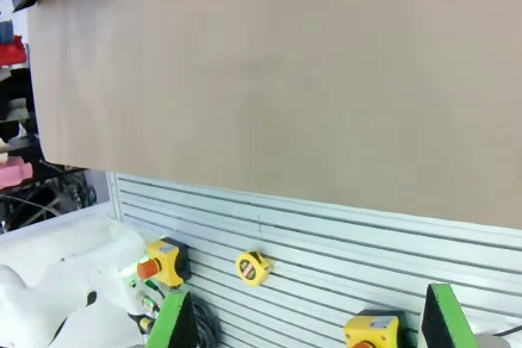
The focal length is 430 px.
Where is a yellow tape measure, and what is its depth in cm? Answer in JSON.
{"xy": [253, 267], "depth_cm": 72.6}
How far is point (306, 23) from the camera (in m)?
0.412
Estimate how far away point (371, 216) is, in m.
0.584
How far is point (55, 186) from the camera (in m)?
3.253
